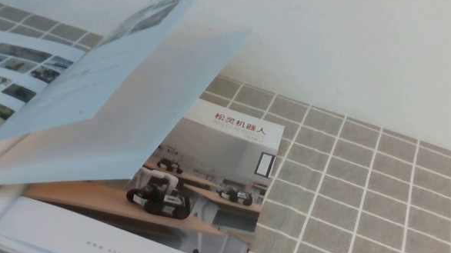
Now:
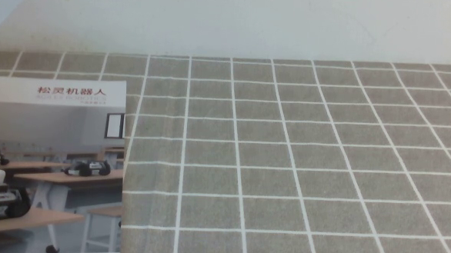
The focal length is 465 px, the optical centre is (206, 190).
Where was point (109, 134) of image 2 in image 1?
[259, 171]
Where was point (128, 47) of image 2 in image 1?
[295, 94]
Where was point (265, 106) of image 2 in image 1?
[396, 184]
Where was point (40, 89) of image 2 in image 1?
[217, 115]
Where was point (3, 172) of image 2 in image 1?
[177, 179]
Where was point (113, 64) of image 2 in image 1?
[278, 106]
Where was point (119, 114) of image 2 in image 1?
[271, 156]
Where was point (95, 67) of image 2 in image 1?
[263, 104]
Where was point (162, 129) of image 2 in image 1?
[301, 178]
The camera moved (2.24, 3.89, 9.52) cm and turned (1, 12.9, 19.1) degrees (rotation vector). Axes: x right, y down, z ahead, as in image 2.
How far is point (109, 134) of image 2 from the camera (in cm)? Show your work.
Same point in image 1: (259, 171)
Lens distortion: small
With the camera's turn undone = (259, 171) rotated by (-1, -12.9, -19.1) degrees = (148, 180)
Disparity in y = 180 − 134 = 46 px
Pixels from centre = 180 − 190 = -10 px
Depth = (focal length × move down − pixels from centre × move ahead) ÷ disparity = (465 × 3.89 − (-10) × 9.52) ÷ 46 = (1808.85 − (-95.2)) ÷ 46 = 1904.05 ÷ 46 = 41.4 cm
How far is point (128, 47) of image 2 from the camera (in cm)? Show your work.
Same point in image 1: (295, 94)
Lens distortion: small
With the camera's turn undone = (295, 94) rotated by (-1, -12.9, -19.1) degrees = (157, 97)
Disparity in y = 97 − 47 = 50 px
Pixels from centre = 97 − 190 = -93 px
Depth = (focal length × move down − pixels from centre × move ahead) ÷ disparity = (465 × 3.89 − (-93) × 9.52) ÷ 50 = (1808.85 − (-885.36)) ÷ 50 = 2694.21 ÷ 50 = 53.9 cm
